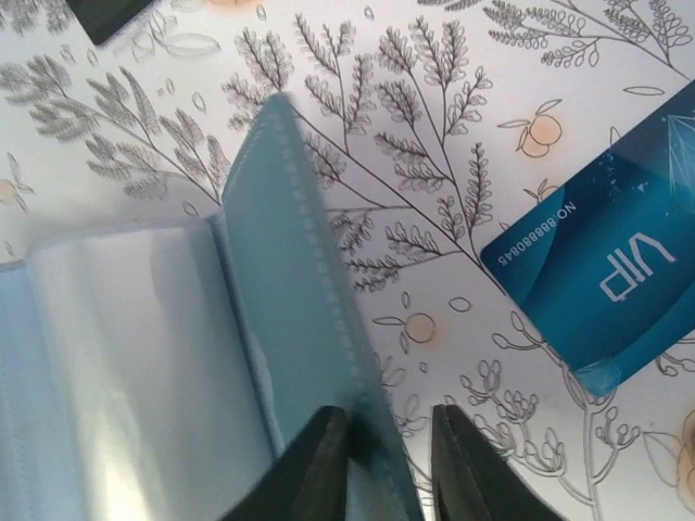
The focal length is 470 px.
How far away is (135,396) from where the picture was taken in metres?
0.124

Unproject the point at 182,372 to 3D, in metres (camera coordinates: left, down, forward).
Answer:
(0.044, 0.030, 0.129)

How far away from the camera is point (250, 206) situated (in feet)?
0.412

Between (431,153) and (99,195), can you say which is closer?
(431,153)

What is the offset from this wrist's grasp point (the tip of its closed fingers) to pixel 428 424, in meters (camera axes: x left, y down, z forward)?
(-0.014, 0.014, 0.042)

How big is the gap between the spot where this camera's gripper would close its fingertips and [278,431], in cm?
5.2

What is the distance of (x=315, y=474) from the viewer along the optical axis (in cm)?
6.6

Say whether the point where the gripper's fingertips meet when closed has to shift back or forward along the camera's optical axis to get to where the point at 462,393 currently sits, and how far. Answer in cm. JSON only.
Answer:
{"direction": "forward", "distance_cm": 4.0}

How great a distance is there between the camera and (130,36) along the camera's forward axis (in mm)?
173

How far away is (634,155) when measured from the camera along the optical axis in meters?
0.127

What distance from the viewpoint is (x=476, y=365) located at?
13.4cm

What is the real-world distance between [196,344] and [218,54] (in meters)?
0.099

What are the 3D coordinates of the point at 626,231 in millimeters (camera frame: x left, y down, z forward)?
(-80, -8, 126)

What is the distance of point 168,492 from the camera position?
12.2cm

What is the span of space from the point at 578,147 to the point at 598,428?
0.266 feet

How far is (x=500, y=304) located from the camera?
0.134 metres

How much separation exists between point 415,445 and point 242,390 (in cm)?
5.3

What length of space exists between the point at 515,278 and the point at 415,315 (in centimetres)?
3.1

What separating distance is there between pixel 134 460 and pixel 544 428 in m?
0.110

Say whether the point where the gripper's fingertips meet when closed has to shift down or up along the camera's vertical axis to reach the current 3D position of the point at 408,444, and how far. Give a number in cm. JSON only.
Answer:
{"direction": "down", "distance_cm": 2.0}

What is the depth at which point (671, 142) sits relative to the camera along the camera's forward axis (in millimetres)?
125

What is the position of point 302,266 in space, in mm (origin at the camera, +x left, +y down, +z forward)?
(9, 1, 102)

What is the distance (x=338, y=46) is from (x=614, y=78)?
86 millimetres
